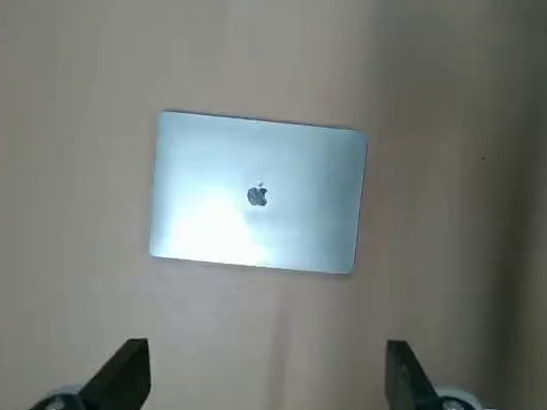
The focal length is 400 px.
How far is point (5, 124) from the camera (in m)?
0.582
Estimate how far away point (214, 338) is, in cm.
61.5
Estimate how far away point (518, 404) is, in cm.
63.4
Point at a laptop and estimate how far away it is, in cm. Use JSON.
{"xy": [255, 193], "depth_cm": 59.7}
